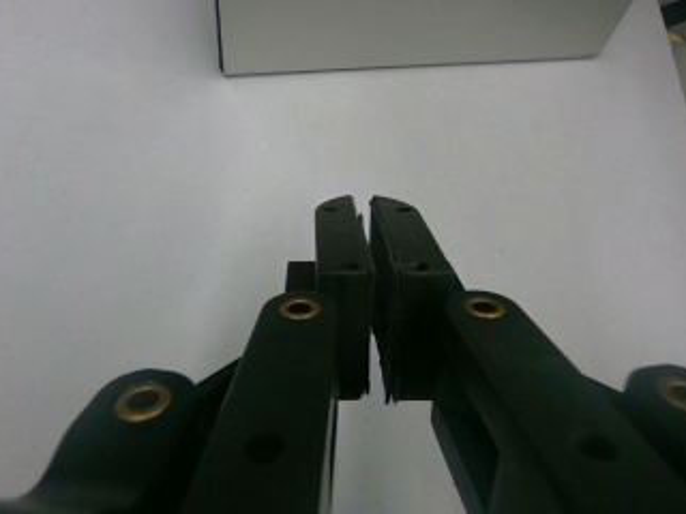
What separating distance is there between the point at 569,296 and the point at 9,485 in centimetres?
15.8

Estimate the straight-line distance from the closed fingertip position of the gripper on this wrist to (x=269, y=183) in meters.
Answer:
0.049

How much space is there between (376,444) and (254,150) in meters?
0.095

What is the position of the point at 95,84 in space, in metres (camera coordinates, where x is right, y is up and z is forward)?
(-0.081, 0.056, 0.148)

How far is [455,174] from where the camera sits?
0.161 metres

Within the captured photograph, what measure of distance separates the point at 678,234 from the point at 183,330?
0.173m

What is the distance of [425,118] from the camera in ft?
0.557

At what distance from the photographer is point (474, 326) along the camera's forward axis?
0.070 metres

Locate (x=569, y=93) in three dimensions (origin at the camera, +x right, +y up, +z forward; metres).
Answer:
(0.092, 0.067, 0.191)

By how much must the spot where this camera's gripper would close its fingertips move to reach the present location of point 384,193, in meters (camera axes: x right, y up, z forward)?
(0.011, 0.016, 0.044)

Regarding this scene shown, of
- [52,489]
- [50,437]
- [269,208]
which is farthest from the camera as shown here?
[269,208]

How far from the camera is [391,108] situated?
169mm

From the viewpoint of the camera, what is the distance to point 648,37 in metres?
0.217

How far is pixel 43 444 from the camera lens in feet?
0.343

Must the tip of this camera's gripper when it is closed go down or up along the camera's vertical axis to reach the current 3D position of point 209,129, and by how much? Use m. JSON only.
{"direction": "up", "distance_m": 0.037}

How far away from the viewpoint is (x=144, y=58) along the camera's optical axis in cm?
15.7

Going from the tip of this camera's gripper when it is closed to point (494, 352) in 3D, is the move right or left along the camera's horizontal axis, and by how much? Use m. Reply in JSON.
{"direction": "right", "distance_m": 0.019}

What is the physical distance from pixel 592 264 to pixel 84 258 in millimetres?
157

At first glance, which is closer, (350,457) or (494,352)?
(494,352)

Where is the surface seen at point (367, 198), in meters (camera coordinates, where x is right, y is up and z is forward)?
(0.008, 0.019, 0.150)

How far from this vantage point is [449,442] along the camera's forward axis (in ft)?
0.243

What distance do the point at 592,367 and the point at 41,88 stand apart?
0.191 metres

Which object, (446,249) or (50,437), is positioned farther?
(446,249)

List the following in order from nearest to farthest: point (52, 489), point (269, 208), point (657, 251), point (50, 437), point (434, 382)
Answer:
point (52, 489)
point (434, 382)
point (50, 437)
point (269, 208)
point (657, 251)

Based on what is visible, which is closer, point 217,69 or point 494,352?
point 494,352

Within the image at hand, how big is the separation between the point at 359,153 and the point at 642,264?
104 mm

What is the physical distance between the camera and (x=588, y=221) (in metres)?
0.164
